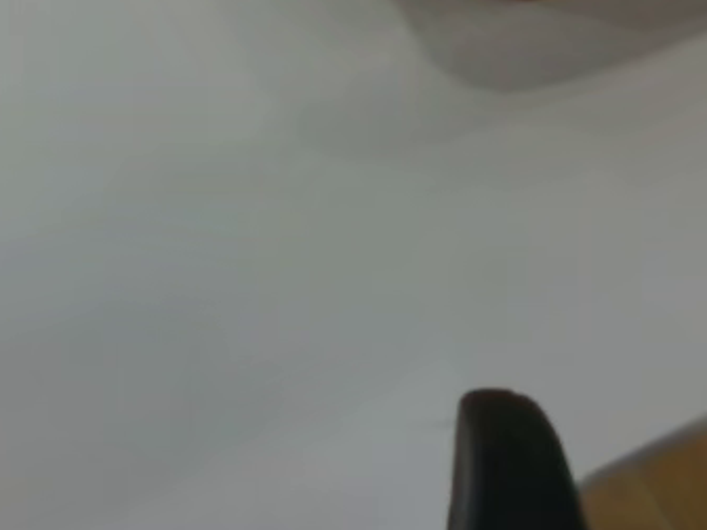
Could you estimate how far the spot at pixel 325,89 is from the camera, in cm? 49.3 cm
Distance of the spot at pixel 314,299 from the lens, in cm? 45.6 cm
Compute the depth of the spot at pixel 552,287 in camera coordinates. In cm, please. 46.1 cm
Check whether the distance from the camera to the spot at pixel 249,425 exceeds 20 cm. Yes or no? Yes
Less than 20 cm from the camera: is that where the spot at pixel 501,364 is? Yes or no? No
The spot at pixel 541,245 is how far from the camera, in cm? 46.8 cm
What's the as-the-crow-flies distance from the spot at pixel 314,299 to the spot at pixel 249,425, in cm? 5.1 cm
